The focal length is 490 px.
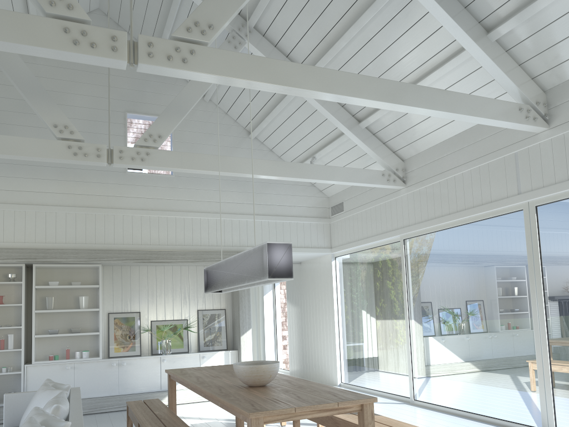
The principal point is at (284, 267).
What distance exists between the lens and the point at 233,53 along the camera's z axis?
143 inches

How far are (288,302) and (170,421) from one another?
684 cm

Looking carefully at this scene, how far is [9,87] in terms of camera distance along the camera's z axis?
721 centimetres

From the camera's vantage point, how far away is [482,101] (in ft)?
15.0

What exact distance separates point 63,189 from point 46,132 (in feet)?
2.90

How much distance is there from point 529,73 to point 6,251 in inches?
271

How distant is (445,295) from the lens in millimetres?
6320

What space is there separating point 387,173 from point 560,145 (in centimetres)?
247

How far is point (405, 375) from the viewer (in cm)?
715

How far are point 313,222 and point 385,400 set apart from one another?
11.2 ft

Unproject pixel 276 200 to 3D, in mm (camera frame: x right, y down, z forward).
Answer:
(-134, -1181, 8731)

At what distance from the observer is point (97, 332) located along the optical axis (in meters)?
7.40

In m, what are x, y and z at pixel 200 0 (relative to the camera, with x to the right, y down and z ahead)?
(-1.04, -3.31, 6.09)

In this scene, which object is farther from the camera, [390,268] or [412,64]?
[390,268]

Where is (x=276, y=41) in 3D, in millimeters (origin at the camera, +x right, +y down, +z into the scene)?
(-105, -2935, 6368)

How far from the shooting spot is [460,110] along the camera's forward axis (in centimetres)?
446

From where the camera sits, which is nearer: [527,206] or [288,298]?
[527,206]

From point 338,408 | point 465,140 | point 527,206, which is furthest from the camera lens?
point 465,140

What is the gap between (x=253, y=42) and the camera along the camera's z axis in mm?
6303

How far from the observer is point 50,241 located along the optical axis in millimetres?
7224

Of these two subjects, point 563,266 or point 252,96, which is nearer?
point 563,266

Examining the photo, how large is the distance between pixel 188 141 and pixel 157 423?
17.6ft

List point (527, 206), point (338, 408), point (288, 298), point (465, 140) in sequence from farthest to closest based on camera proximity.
1. point (288, 298)
2. point (465, 140)
3. point (527, 206)
4. point (338, 408)
